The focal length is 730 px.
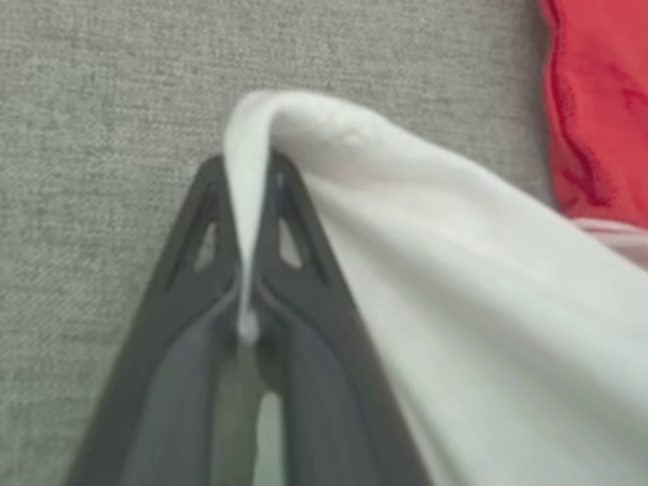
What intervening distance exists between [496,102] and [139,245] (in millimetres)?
79

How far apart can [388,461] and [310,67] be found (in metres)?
0.090

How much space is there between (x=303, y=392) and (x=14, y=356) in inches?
2.12

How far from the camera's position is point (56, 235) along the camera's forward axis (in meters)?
0.112

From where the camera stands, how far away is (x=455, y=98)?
14.8 centimetres

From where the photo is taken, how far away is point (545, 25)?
165 millimetres

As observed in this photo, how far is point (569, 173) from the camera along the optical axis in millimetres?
144

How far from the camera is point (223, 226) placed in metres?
0.087

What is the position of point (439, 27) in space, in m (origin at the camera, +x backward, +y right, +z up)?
(-0.154, 0.025, 0.046)

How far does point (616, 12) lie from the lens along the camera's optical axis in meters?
0.165

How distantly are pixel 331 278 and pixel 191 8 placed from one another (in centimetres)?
7.6

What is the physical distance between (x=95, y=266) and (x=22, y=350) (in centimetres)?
1.7

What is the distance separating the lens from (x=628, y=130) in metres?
0.151

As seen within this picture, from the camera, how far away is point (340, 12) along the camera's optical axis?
148mm

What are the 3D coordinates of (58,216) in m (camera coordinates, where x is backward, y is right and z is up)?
(-0.113, -0.043, 0.004)

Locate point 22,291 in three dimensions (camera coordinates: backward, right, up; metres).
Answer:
(-0.107, -0.046, -0.008)

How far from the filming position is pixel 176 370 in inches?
2.74
